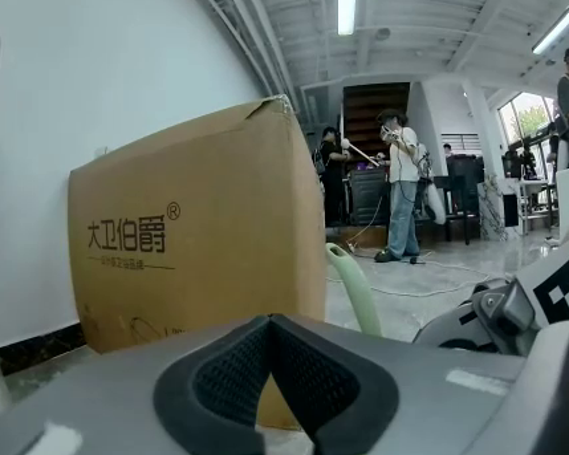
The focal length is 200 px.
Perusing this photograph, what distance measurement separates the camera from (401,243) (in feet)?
5.861

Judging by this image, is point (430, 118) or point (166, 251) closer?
point (166, 251)

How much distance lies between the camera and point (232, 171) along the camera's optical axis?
1.047 feet

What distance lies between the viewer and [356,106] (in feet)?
10.916

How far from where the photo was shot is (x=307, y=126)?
163.77 inches

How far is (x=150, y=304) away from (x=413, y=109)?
432.0 cm

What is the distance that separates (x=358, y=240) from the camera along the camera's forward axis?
2689 millimetres

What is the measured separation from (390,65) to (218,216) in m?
3.707

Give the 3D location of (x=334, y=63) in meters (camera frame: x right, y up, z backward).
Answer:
(0.794, 2.472, -2.443)

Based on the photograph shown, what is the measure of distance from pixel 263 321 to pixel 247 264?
0.225 meters

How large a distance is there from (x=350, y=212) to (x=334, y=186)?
19.04 inches

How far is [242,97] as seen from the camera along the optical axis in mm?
1950

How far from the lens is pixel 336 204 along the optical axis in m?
3.068

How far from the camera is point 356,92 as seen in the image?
3.060 metres

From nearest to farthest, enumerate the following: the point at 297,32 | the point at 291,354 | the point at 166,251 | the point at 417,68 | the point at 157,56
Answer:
the point at 291,354
the point at 166,251
the point at 157,56
the point at 297,32
the point at 417,68

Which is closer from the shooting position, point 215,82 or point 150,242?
point 150,242

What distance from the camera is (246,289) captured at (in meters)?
0.323

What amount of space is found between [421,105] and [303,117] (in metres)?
2.232

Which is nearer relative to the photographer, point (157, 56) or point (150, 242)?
point (150, 242)

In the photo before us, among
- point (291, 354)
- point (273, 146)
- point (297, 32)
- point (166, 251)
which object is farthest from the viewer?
point (297, 32)

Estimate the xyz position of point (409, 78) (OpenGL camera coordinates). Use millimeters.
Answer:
(2070, 2386, -2495)

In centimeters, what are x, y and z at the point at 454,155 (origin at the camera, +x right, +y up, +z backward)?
(276.6, 112.0, -259.3)

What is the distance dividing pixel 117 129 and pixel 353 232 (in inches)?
109.10
